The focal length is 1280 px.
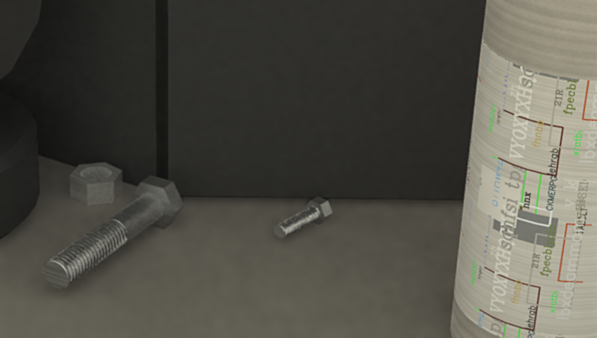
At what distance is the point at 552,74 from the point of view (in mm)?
385

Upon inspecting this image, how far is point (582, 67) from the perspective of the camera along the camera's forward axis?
0.381 meters

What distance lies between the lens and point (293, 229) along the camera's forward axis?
514mm

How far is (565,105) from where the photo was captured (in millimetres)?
387

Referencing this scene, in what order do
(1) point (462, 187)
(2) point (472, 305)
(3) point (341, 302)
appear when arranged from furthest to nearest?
(1) point (462, 187) → (3) point (341, 302) → (2) point (472, 305)

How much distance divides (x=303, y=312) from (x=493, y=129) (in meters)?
0.106

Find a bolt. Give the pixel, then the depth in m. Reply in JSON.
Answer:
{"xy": [309, 215], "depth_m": 0.521}

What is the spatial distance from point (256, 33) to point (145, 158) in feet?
0.252

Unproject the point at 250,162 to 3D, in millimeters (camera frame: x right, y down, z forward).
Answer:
(-20, -3, 534)

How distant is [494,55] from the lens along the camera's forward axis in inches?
15.76

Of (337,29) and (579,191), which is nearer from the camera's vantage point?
(579,191)

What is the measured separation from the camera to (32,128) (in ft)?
1.716

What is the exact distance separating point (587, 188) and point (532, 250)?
28mm

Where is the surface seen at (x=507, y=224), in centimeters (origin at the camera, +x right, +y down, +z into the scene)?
(6.7, 1.8, 41.2)

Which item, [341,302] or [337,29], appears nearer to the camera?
[341,302]

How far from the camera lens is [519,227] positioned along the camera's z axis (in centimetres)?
41.0

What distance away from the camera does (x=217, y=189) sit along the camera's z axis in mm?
539

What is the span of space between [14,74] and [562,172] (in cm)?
27.1
